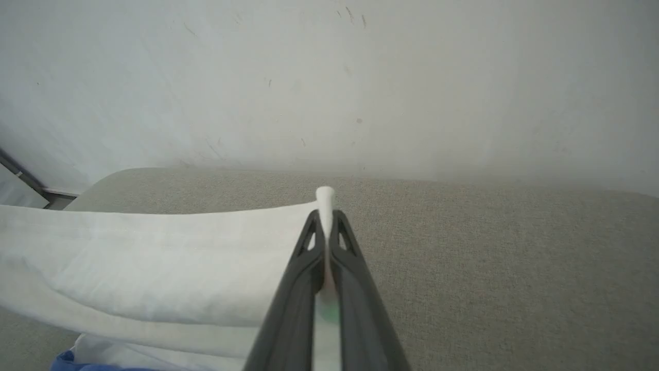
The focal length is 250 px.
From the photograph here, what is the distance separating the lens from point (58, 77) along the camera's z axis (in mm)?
613

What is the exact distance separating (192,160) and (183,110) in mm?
166

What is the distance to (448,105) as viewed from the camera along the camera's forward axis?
0.385 m

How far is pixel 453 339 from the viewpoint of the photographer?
0.206m

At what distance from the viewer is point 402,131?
437mm

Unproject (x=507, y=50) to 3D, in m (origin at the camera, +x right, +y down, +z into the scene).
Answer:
(0.225, -0.197, 0.314)

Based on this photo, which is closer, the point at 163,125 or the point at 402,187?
the point at 402,187

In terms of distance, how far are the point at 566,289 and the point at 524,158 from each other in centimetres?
26.3

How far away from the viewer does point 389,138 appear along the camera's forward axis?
1.494 feet

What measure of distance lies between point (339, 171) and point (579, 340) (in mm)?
434

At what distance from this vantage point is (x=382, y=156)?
1.592 ft

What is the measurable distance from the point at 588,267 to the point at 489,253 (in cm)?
8.1

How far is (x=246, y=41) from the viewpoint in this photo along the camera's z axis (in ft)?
1.339

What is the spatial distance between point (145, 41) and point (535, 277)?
69.5cm

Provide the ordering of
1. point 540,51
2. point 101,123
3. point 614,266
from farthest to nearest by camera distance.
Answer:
point 101,123 > point 540,51 > point 614,266

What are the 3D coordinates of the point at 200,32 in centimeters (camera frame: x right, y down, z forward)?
(-22.0, -29.2, 42.0)

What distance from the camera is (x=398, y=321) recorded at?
0.226 m

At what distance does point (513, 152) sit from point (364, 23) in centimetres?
30.2

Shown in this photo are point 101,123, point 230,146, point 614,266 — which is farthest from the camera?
point 101,123

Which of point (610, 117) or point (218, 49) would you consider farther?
point (218, 49)

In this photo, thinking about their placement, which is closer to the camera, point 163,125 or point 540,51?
point 540,51

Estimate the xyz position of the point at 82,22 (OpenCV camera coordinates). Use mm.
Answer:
(-495, -365, 474)

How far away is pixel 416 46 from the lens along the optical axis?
1.126ft
